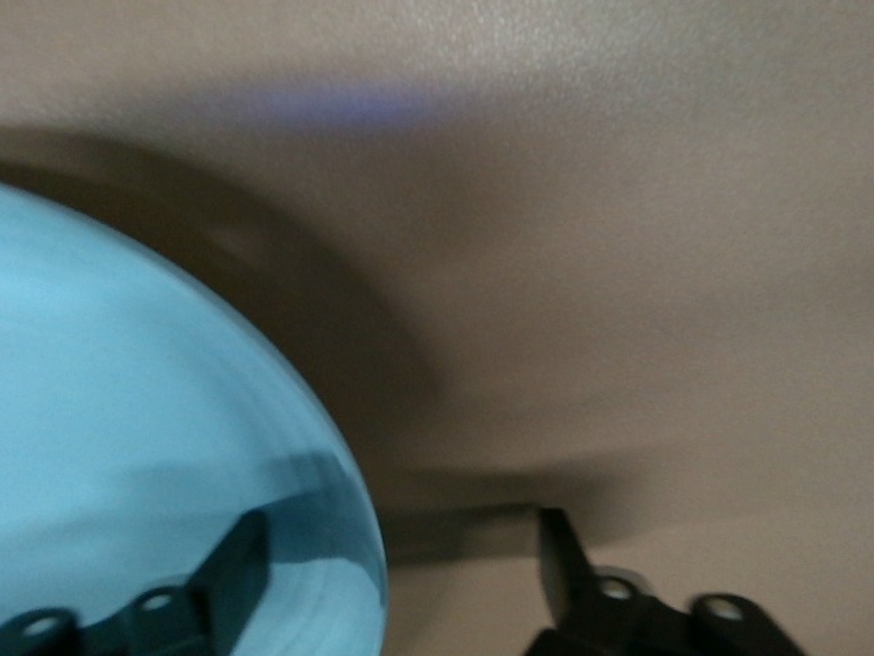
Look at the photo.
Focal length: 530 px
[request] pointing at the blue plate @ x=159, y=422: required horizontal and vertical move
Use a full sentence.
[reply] The in-plane displacement between the gripper axis and the blue plate amounts to 6.1 cm to the left and 3.9 cm up.
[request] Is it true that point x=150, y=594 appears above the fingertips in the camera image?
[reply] No.
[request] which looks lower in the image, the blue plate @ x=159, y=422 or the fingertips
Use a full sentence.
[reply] The fingertips are lower in the image.
